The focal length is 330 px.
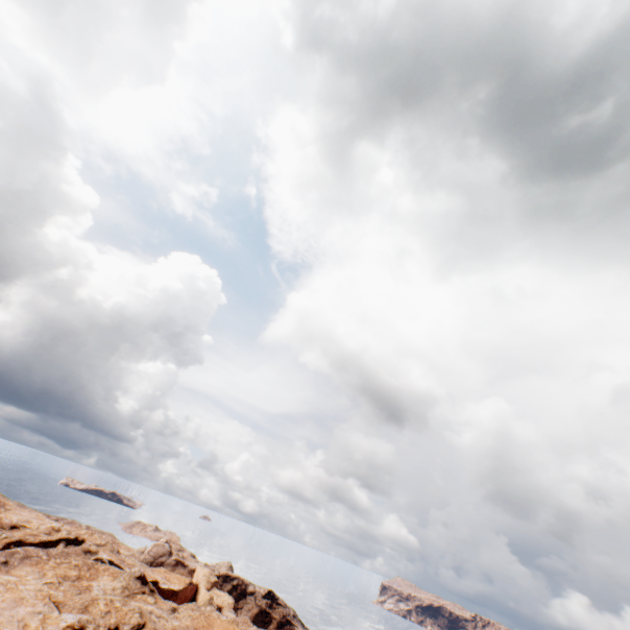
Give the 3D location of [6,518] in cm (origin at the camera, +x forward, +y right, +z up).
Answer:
(6162, -5794, -3798)

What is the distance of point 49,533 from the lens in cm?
6320

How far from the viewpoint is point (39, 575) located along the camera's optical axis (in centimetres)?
4394

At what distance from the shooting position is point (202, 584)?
74.5m

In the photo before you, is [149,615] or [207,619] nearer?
[149,615]

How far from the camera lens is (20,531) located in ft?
200

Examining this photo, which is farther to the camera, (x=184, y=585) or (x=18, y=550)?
(x=184, y=585)

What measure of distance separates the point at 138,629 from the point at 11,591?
13951 millimetres

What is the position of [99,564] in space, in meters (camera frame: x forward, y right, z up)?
(54.23, -35.68, -40.95)

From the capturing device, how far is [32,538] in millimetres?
58230

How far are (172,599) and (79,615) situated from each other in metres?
39.7

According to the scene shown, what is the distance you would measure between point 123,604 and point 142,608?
8.64ft

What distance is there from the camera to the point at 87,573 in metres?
50.3

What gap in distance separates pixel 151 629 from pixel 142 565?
139ft

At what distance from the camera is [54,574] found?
4565 cm

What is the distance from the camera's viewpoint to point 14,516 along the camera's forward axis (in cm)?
6386

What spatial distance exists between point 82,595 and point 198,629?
16.3m

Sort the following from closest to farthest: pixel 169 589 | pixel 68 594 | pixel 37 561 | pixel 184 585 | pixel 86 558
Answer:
pixel 68 594 < pixel 37 561 < pixel 86 558 < pixel 169 589 < pixel 184 585

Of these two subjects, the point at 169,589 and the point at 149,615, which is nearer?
the point at 149,615

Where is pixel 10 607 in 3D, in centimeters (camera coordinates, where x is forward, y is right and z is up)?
(3279, -3049, -2911)

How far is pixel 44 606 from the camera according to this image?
35190 mm

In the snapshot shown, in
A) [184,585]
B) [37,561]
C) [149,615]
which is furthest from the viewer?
[184,585]

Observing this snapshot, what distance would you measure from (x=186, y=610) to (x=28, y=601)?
28054 mm
